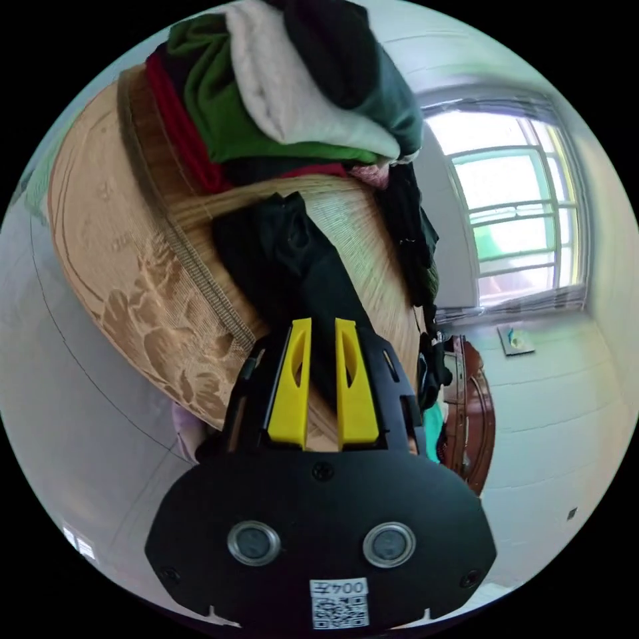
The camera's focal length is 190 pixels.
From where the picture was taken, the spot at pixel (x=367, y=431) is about 0.063 m away.
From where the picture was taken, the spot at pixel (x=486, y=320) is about 2.264 m away.
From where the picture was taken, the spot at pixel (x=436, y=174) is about 1.569 m away.
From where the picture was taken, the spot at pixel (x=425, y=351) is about 1.038 m away.
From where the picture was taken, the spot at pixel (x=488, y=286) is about 2.095 m away.
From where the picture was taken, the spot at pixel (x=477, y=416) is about 1.431 m away.
